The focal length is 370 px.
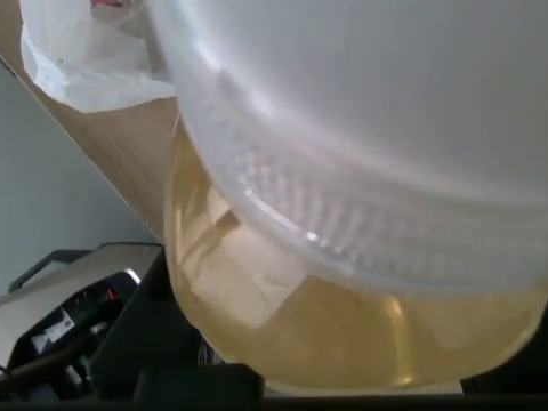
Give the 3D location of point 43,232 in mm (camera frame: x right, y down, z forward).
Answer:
(-696, 81, 1151)

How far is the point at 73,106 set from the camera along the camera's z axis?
42.8 cm

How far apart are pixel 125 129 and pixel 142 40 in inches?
3.98

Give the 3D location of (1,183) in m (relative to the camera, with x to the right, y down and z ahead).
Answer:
(-0.828, -0.068, 1.159)

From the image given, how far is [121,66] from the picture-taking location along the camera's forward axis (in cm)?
40.1

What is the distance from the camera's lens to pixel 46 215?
116.3 centimetres

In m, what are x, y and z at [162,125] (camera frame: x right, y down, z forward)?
(-0.128, -0.093, 0.437)

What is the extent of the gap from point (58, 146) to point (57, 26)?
953mm

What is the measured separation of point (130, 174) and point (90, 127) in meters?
0.080

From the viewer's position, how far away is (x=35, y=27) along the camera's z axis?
363 millimetres

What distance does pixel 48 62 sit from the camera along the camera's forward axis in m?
0.362

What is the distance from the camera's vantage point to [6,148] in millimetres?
1199

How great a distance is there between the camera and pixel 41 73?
0.383 meters

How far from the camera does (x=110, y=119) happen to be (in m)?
0.439

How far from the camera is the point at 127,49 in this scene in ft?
1.279

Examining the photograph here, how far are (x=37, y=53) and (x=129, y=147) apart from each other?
0.121 meters

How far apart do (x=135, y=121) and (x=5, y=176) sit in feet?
3.241
